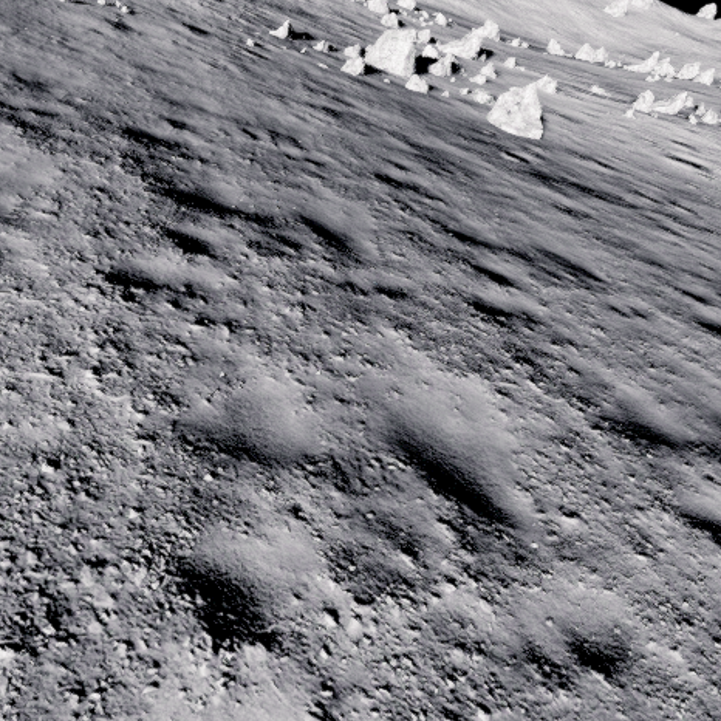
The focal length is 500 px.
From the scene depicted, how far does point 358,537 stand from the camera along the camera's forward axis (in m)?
3.17

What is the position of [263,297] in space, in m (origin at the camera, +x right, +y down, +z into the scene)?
(-1.00, -0.62, 5.11)

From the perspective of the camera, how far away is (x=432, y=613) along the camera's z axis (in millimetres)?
2893

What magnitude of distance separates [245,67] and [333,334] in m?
11.3

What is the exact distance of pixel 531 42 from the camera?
187 ft

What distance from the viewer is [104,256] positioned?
193 inches

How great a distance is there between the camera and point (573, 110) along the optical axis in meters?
21.7

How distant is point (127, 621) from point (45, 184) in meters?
5.26

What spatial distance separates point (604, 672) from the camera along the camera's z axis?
9.54 feet

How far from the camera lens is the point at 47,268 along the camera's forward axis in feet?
14.8

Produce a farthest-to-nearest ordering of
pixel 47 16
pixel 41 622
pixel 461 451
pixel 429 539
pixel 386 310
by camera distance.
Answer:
1. pixel 47 16
2. pixel 386 310
3. pixel 461 451
4. pixel 429 539
5. pixel 41 622

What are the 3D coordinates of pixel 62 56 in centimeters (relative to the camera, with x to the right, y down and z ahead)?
(-566, -570, 971)

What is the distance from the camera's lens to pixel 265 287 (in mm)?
5280

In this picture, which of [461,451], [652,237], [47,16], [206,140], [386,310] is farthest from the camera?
[47,16]

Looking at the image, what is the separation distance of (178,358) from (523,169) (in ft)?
36.6

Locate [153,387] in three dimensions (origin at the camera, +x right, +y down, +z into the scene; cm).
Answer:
(-158, 22, 371)

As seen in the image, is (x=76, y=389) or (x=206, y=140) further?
(x=206, y=140)

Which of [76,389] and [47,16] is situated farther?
[47,16]

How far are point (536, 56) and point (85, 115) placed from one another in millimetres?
34996

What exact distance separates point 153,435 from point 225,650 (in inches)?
60.8

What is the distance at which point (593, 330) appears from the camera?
21.9 ft

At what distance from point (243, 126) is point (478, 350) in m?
6.68

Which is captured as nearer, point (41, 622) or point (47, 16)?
point (41, 622)
